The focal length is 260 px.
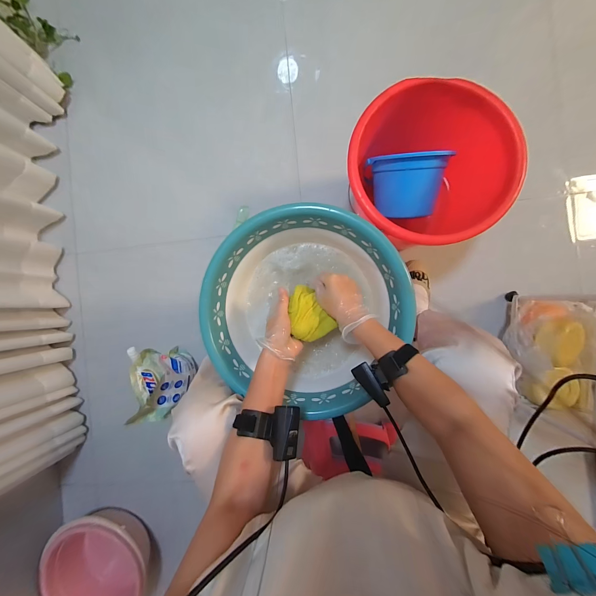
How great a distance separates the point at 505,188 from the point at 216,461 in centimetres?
73.6

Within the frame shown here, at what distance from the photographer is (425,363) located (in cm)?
36.9

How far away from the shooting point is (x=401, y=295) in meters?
0.46

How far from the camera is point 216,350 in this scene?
0.49 metres

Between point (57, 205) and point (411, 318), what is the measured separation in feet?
3.96

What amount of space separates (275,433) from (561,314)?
0.80m

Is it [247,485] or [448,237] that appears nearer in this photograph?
[247,485]

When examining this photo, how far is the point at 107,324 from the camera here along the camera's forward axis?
3.192 feet

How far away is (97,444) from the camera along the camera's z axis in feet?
3.08

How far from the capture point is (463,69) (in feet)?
4.12

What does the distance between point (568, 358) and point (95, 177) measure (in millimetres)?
1593

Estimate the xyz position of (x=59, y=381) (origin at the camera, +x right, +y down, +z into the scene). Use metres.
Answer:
(-0.785, 0.276, 0.867)

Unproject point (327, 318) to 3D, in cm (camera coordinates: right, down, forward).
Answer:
(5.3, 3.6, 47.3)

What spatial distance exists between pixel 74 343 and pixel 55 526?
1.988 feet

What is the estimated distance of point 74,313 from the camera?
36.78 inches

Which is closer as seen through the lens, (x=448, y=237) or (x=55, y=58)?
(x=448, y=237)

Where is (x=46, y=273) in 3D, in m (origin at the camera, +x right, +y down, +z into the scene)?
(-0.857, -0.083, 0.899)

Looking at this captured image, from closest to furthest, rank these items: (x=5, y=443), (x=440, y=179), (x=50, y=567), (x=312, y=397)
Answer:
1. (x=312, y=397)
2. (x=440, y=179)
3. (x=5, y=443)
4. (x=50, y=567)

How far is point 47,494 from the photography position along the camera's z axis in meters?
0.88

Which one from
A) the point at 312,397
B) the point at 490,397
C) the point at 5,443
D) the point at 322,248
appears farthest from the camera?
the point at 5,443

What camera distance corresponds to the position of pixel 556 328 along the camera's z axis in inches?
27.18

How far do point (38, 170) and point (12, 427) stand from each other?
813 millimetres

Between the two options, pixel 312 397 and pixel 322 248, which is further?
pixel 322 248
